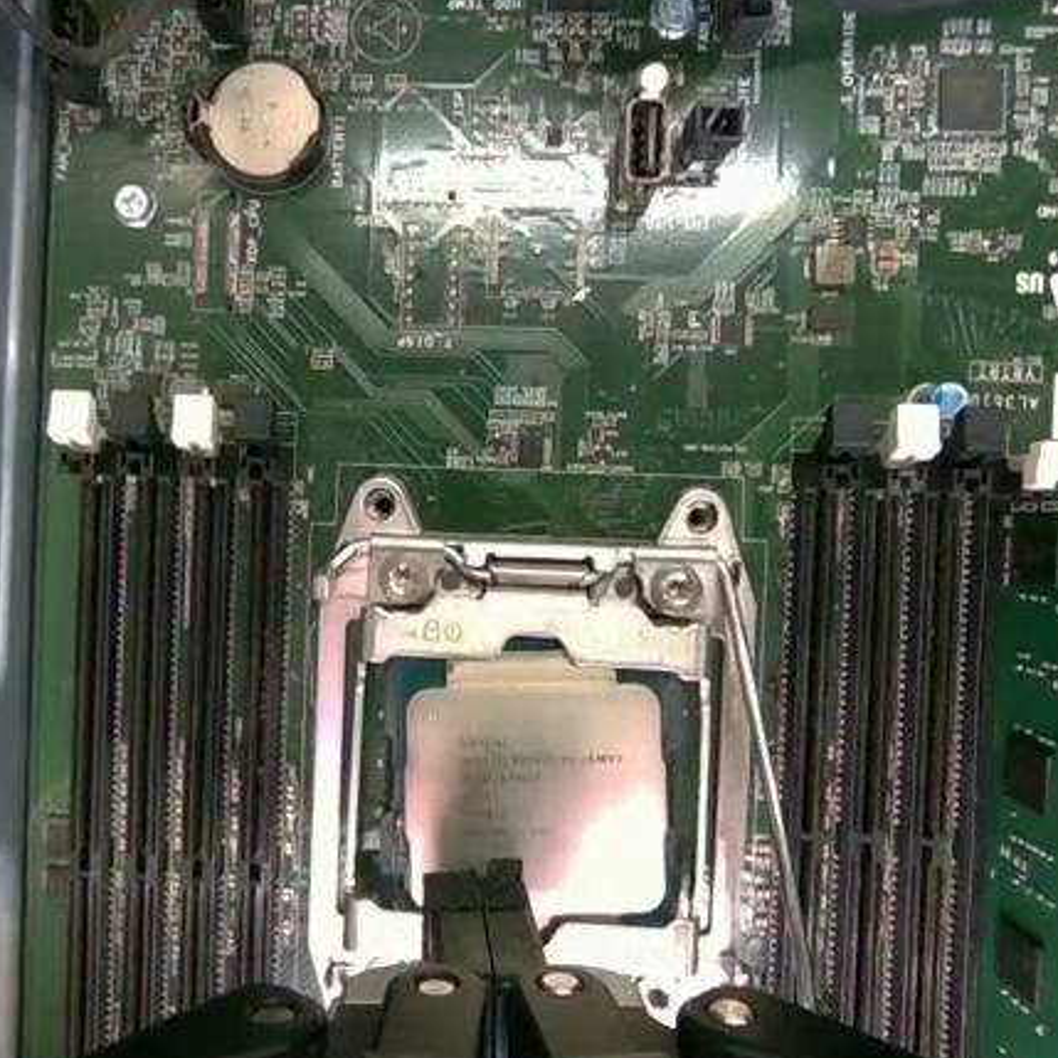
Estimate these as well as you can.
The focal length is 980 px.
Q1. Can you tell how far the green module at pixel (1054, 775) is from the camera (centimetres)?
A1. Depth: 14.5 cm.

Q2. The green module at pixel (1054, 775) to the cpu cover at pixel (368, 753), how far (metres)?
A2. approx 0.107 m

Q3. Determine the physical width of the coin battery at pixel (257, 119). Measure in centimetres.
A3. I'd put it at 2.4 cm.

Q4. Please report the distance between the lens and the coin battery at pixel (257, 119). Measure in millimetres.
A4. I'd estimate 169 mm.

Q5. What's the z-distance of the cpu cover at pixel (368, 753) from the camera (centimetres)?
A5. About 17.1 cm from the camera.

